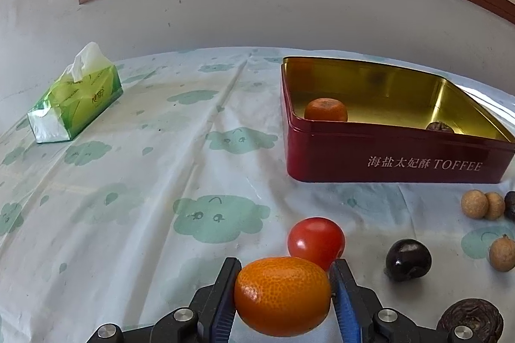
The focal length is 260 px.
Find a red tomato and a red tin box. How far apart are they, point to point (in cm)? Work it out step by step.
Red tomato: at (315, 239), depth ~ 13.5 cm
Red tin box: at (384, 142), depth ~ 17.9 cm
Offset in the image plane ~ 8.3 cm
Depth offset = 17.9 - 13.5 = 4.4 cm
Straight-line distance = sqrt(offset in the image plane**2 + depth offset**2) = sqrt(8.3**2 + 4.4**2) = 9.4 cm
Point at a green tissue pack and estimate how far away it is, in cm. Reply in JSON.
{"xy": [89, 85], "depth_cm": 26.2}
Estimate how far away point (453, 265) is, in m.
0.148
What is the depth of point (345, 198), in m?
0.190
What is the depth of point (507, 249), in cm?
13.2
